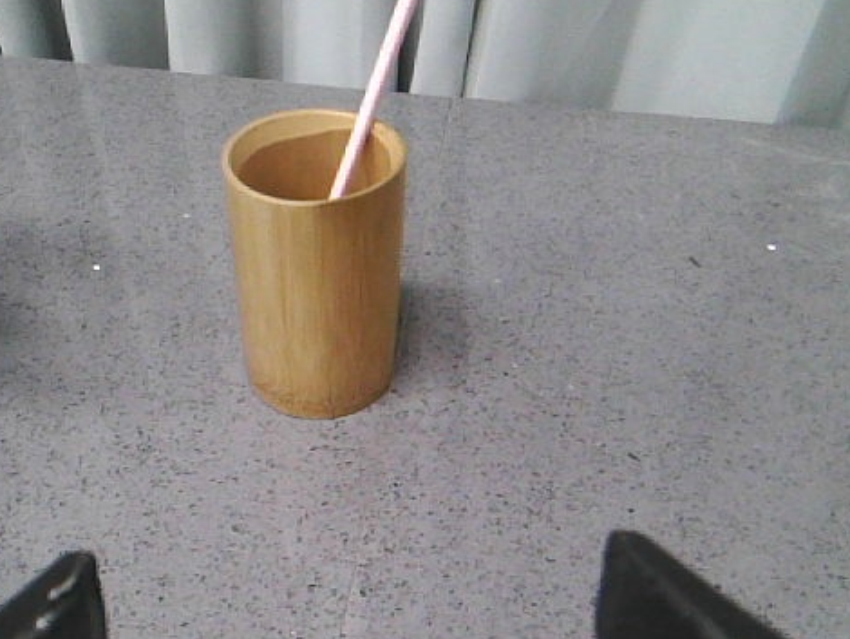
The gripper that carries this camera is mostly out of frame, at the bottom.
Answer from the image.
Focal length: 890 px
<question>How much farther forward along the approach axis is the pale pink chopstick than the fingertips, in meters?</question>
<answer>0.318 meters</answer>
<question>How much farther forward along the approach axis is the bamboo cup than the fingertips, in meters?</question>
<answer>0.268 meters</answer>
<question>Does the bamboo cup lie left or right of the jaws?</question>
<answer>left</answer>
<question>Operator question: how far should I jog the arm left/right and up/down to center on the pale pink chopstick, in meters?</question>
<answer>left 0.000 meters, then up 0.027 meters</answer>
